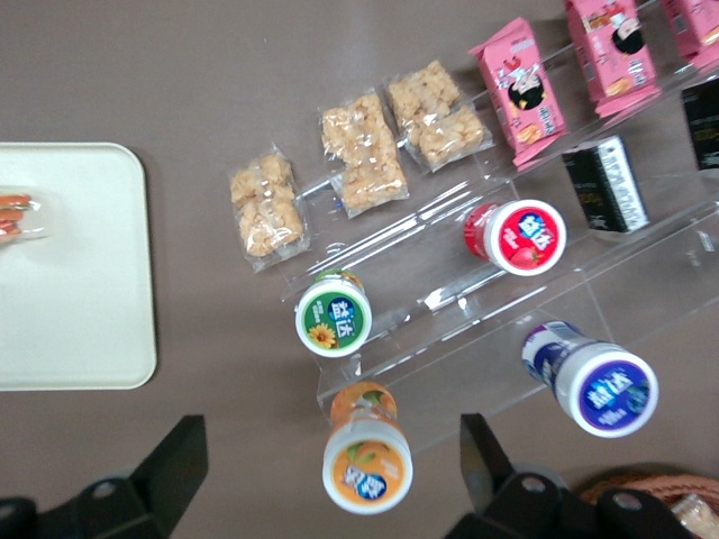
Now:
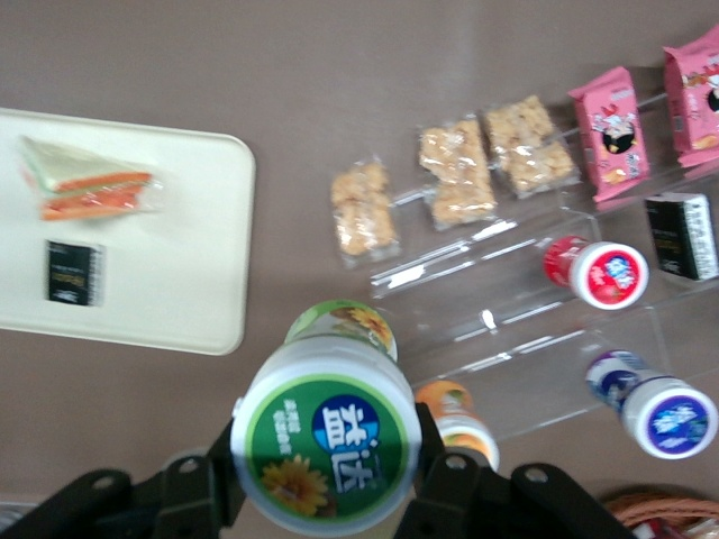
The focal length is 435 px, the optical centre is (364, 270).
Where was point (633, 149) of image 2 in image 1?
[544, 103]
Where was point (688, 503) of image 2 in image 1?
[665, 481]
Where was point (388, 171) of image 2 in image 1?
[288, 160]
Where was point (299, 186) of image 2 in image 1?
[197, 190]
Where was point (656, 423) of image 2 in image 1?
[590, 397]
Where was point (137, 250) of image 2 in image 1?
[26, 283]
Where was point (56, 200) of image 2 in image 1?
out of view
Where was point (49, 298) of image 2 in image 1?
out of view
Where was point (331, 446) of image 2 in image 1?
out of view
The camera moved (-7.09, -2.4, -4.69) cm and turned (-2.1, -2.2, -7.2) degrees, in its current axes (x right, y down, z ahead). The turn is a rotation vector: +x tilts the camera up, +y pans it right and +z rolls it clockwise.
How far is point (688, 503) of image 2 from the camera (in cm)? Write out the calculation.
Same point in image 1: (665, 481)
Lens distortion: small
Without the rotation = (665, 481) rotated by (2.1, 2.2, 7.2) degrees = (656, 504)
Parallax in x = 656 - 688 = -32 px
Pixels from centre = 656 - 364 = 292 px
Depth = (focal length * move right - pixels from centre * move ahead) / parallax = (435 * (-7.09) - 292 * (-4.69)) / (-32) = (-3084.15 - (-1369.48)) / (-32) = -1714.67 / (-32) = 53.6 cm
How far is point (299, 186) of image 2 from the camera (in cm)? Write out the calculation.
Same point in image 1: (197, 190)
Lens distortion: small
Without the rotation = (197, 190) rotated by (2.1, 2.2, 7.2) degrees = (227, 155)
Parallax in x = 227 - 299 = -72 px
Pixels from centre = 227 - 364 = -137 px
Depth = (focal length * move right - pixels from centre * move ahead) / parallax = (435 * (-7.09) - (-137) * (-4.69)) / (-72) = (-3084.15 - 642.53) / (-72) = -3726.68 / (-72) = 51.8 cm
